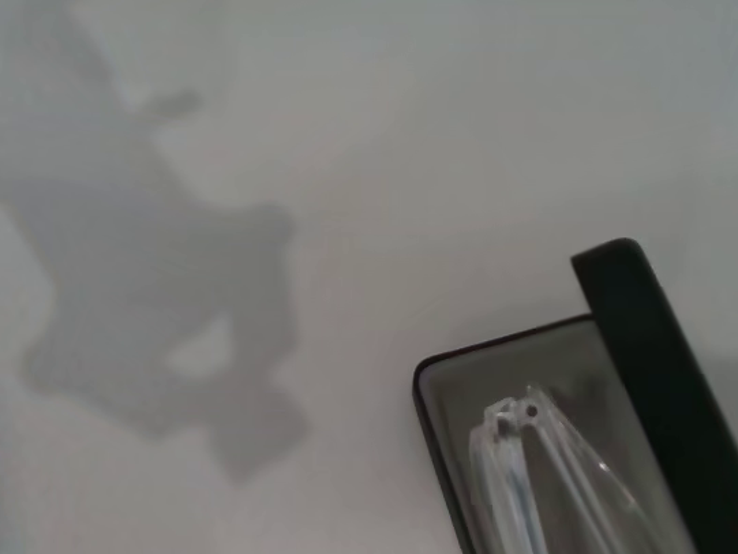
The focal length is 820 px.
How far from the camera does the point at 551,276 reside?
0.281 metres

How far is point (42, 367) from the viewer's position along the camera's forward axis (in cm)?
26.4

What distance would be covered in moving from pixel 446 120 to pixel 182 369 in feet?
0.432

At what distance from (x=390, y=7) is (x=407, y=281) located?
0.120 metres

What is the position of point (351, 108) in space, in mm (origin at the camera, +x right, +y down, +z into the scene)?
(-7, -63, 308)

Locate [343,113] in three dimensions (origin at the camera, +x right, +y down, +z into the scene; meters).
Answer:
(-0.010, -0.061, 0.307)

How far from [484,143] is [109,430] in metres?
0.162

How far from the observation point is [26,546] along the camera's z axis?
24.2cm

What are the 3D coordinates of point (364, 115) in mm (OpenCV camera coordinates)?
(-2, -60, 307)

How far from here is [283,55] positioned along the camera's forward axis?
0.318 m

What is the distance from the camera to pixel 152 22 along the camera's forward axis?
0.325m

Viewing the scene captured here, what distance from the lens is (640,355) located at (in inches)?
7.47

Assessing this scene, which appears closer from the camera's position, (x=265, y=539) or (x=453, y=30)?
(x=265, y=539)

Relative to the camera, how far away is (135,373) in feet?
0.865

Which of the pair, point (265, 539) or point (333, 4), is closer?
point (265, 539)

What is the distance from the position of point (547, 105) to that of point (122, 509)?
0.204 m

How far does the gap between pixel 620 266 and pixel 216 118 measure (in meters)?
0.168

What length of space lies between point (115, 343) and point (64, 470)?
41 millimetres

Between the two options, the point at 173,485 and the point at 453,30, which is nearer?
the point at 173,485

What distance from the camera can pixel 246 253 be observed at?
0.282 m

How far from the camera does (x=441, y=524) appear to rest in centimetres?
24.7
